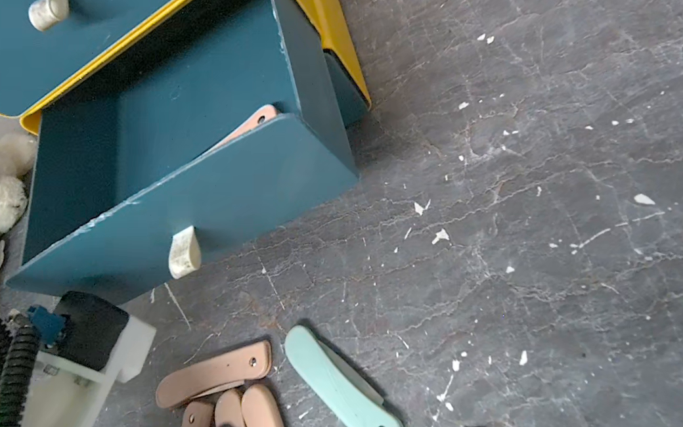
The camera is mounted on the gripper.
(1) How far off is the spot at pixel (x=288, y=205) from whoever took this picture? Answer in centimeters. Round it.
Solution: It's about 23 cm away.
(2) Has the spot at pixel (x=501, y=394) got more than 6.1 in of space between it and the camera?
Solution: yes
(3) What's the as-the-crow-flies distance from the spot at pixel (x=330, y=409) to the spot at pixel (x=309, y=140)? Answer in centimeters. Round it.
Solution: Estimated: 17 cm.
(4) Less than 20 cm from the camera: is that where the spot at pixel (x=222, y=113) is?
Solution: no
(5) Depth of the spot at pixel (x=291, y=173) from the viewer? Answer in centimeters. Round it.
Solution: 21 cm or so.
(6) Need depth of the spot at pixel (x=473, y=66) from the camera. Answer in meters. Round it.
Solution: 0.31 m from the camera.
